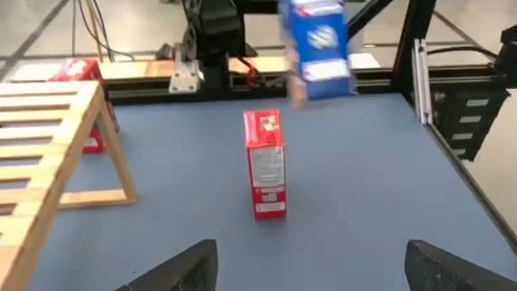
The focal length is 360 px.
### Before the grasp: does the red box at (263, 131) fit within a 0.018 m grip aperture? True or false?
false

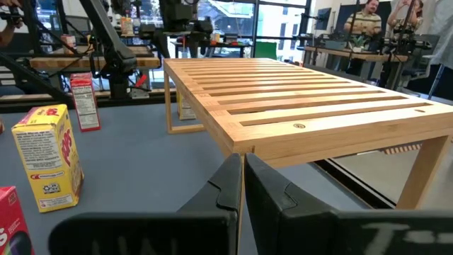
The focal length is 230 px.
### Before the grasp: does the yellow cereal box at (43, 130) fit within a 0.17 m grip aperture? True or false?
true

